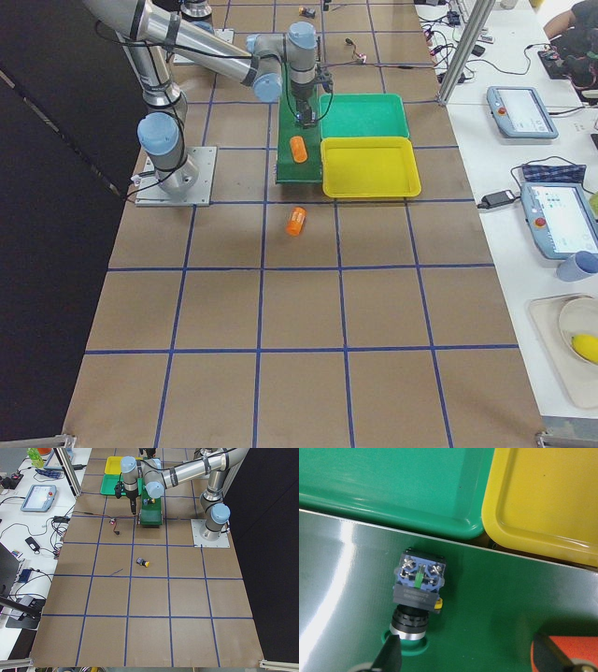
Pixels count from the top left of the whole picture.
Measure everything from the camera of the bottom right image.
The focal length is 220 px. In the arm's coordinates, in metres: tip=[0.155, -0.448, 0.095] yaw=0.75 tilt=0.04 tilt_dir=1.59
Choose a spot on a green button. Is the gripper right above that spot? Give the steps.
Green button: pixel (418, 586)
Going straight down, the gripper lands at: (461, 622)
Gap right in the image ≈ -0.034 m
Gap up in the image ≈ 0.038 m
Image right, in the arm's axes = (cos(yaw), sin(yaw)) = (cos(0.75), sin(0.75)) = (0.732, 0.682)
Image up, in the arm's axes = (-sin(yaw), cos(yaw)) = (-0.682, 0.732)
Move = gap right × image right + gap up × image up = -0.034 × (0.732, 0.682) + 0.038 × (-0.682, 0.732) = (-0.051, 0.005) m
New position = tip + move = (0.155, -0.448) + (-0.051, 0.005) = (0.104, -0.443) m
Distance to move = √((-0.051)² + 0.005²) = 0.051 m
Lined up (within 0.02 m)? 0.051 ≥ 0.02, so no
